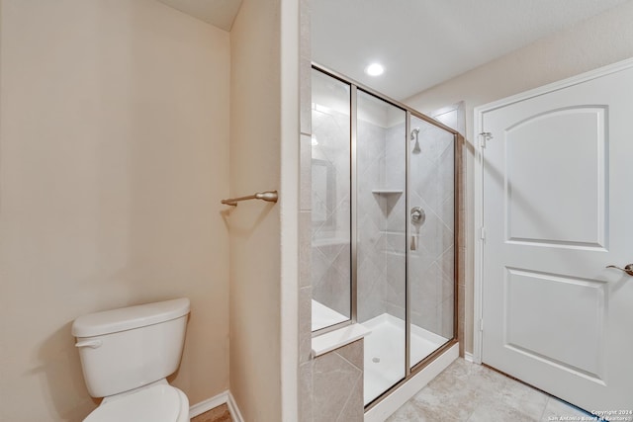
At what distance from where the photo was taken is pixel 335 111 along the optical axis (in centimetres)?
151

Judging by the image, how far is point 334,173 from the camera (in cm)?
158

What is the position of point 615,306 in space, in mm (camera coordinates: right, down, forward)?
(1685, 540, 1330)

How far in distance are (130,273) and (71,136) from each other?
2.31 ft

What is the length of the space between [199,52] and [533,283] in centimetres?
263

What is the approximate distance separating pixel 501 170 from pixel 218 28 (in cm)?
218

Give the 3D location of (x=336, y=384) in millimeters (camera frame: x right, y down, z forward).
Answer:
(88, 759, 1030)

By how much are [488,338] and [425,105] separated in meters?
2.06

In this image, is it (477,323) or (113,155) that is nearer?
(113,155)

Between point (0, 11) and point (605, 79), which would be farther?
point (605, 79)

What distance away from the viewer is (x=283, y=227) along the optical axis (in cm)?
86

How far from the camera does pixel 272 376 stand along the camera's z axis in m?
0.92

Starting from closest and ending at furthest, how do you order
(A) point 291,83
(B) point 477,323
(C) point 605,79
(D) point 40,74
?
(A) point 291,83 < (D) point 40,74 < (C) point 605,79 < (B) point 477,323

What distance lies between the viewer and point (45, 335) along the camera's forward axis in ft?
3.46

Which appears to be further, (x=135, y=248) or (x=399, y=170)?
(x=399, y=170)

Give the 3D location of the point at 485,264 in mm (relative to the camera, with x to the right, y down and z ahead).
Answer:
(1318, 418, 1847)

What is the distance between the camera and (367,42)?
1.64 m

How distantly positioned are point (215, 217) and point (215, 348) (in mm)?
815

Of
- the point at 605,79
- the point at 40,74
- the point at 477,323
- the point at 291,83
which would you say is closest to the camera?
the point at 291,83

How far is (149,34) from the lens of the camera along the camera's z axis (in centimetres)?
129

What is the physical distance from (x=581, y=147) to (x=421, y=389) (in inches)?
72.3

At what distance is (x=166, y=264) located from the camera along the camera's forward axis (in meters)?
1.33

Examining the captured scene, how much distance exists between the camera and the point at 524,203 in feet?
5.39
